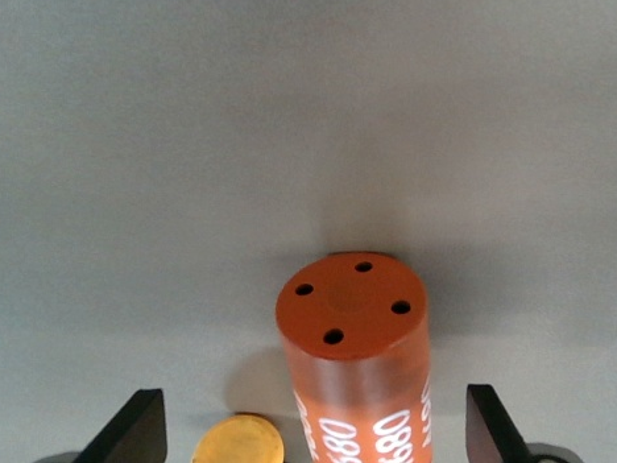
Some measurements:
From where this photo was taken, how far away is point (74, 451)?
approx. 0.281 m
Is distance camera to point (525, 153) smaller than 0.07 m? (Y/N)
N
